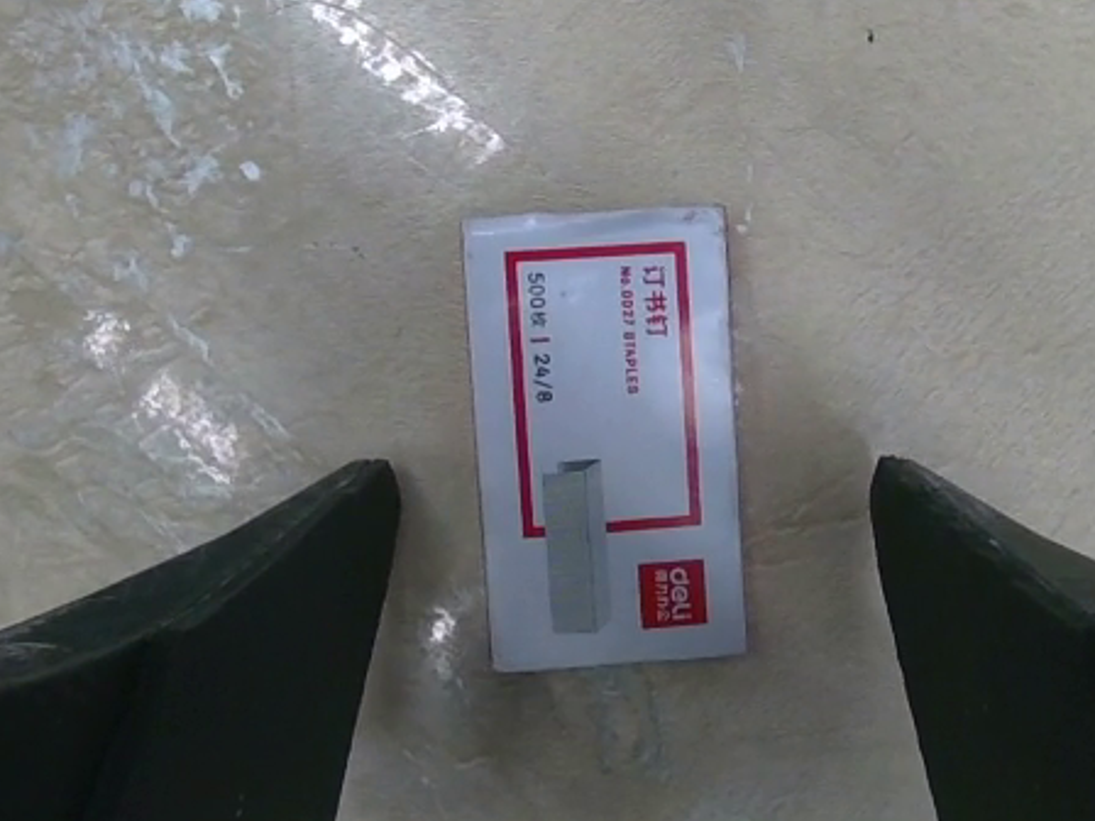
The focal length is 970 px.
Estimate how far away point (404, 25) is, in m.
0.150
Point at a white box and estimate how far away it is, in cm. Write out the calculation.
Position in the image: (602, 438)
Edges: (594, 212), (617, 664)
Size in the image = √((617 − 594)² + (664 − 212)²) = 453 px
Physical size ≈ 6.8 cm
Distance = focal length × physical size ÷ size in the image = 970 × 6.8 ÷ 453 = 14.6 cm
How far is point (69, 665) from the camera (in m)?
0.069
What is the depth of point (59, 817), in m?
0.064
